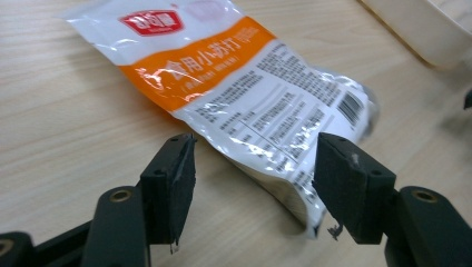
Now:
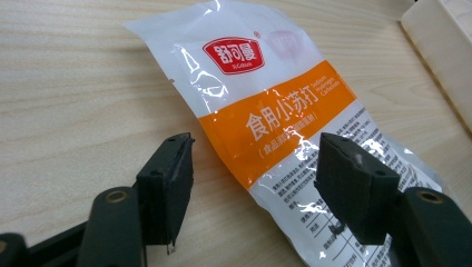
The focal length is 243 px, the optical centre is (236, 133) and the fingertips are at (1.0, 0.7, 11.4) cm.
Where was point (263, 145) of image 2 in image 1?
[184, 83]
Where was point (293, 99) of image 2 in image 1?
[214, 49]
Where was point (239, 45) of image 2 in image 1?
[157, 15]
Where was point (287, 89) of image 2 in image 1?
[208, 42]
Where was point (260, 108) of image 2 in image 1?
[179, 57]
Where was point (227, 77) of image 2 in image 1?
[145, 38]
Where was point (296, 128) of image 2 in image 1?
[218, 69]
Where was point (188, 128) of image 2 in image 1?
[124, 85]
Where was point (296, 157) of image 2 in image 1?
[218, 88]
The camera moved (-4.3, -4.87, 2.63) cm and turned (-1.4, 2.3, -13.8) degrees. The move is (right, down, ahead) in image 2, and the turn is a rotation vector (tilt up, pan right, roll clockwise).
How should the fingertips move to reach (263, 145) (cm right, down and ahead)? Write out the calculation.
In image 1: (184, 83)
Lens distortion: small
Corrected for the turn = (184, 83) rotated by (1.4, -2.3, 13.8) degrees = (188, 64)
Disparity in y = 64 - 145 = -81 px
Pixels from centre = 64 - 133 = -69 px
Depth = (focal length * move down - pixels from centre * move ahead) / disparity = (243 * (-4.87) - (-69) * 2.63) / (-81) = (-1183.41 - (-181.47)) / (-81) = -1001.94 / (-81) = 12.4 cm
Right of the camera = (x - centre x) * depth / focal length = (263 - 236) * 12.4 / 243 = 1.4 cm
Down from the camera = (y - centre y) * depth / focal length = (145 - 133) * 12.4 / 243 = 0.6 cm
Offset = (right, down, depth) - fingertips = (1.4, 0.6, 12.4) - (1.0, 0.7, 11.4) = (0.4, -0.1, 1.0) cm
Between the fingers? maybe
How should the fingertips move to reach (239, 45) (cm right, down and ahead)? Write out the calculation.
In image 1: (157, 15)
Lens distortion: small
Corrected for the turn = (157, 15) rotated by (1.4, -2.3, 13.8) degrees = (177, -11)
Disparity in x = 177 - 239 = -62 px
Pixels from centre = 177 - 236 = -59 px
Depth = (focal length * move right - pixels from centre * move ahead) / disparity = (243 * (-4.3) - (-59) * 2.63) / (-62) = (-1044.9 - (-155.17)) / (-62) = -889.73 / (-62) = 14.4 cm
Right of the camera = (x - centre x) * depth / focal length = (239 - 236) * 14.4 / 243 = 0.2 cm
Down from the camera = (y - centre y) * depth / focal length = (45 - 133) * 14.4 / 243 = -5.2 cm
Offset = (right, down, depth) - fingertips = (0.2, -5.2, 14.4) - (1.0, 0.7, 11.4) = (-0.8, -5.9, 3.0) cm
Between the fingers? no
